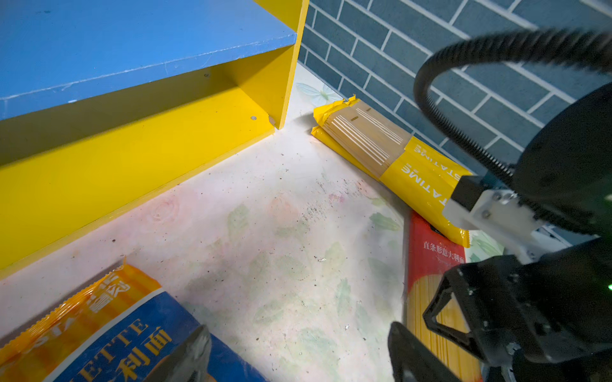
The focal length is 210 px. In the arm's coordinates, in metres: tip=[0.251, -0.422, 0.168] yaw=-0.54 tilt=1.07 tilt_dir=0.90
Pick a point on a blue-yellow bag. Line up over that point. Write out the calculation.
Blue-yellow bag: pixel (132, 347)
Spot straight below the gripper: (257, 350)
Gap right in the image ≈ -0.096 m
Gap up in the image ≈ -0.001 m
Image right, in the arm's axes = (cos(yaw), sin(yaw)) = (cos(-0.54), sin(-0.54)) = (0.858, -0.514)
Image up, in the arm's axes = (-sin(yaw), cos(yaw)) = (0.514, 0.858)
Move = gap right · image right + gap up · image up = -0.096 · (0.858, -0.514) + (-0.001) · (0.514, 0.858) = (-0.083, 0.048) m
Target = tip + move = (0.251, -0.422) + (-0.083, 0.048) = (0.168, -0.374) m
Length of the move = √((-0.083)² + 0.048²) = 0.096 m
Lined up before the move (within 0.02 m)? 0.096 ≥ 0.02, so no
